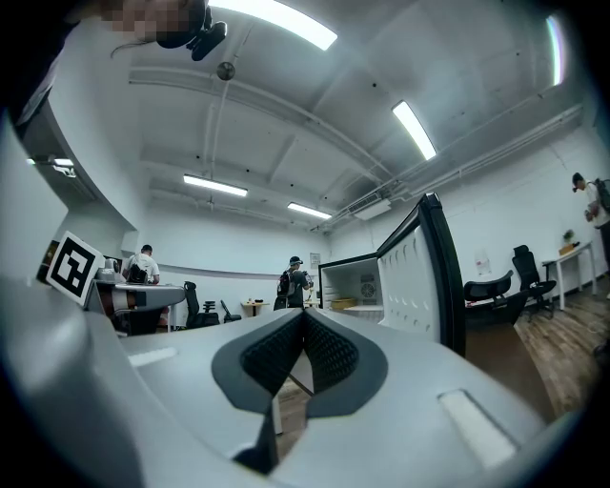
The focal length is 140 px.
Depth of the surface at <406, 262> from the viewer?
Estimated at 32 cm.
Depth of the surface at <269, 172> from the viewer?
Estimated at 292 cm.
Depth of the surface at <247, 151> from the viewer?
Estimated at 236 cm.
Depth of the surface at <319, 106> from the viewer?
Estimated at 173 cm.
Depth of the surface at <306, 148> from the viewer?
Estimated at 243 cm.
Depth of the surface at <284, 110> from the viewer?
Estimated at 172 cm.
